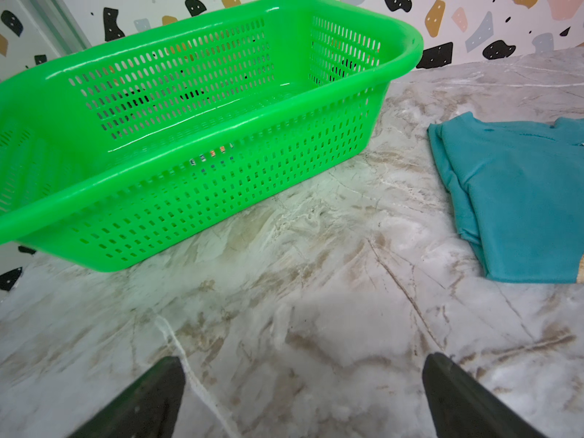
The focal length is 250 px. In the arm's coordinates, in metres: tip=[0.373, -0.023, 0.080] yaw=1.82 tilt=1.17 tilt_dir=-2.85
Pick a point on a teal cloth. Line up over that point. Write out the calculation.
Teal cloth: at (556, 204)
Spot straight below the gripper: (317, 392)
Offset right in the image ≈ 0.187 m
Offset up in the image ≈ 0.108 m
Image right, in the arm's axes = (cos(yaw), sin(yaw)) = (cos(1.82), sin(1.82)) = (-0.247, 0.969)
Image up, in the arm's axes = (-sin(yaw), cos(yaw)) = (-0.969, -0.247)
Move = offset right × image right + offset up × image up = 0.187 × (-0.247, 0.969) + 0.108 × (-0.969, -0.247) = (-0.151, 0.155) m
Goal = tip + move = (0.373, -0.023) + (-0.151, 0.155) = (0.222, 0.132) m
Distance to move = √((-0.151)² + 0.155²) = 0.216 m
Lined up to begin with (within 0.02 m)? 0.216 ≥ 0.02, so no
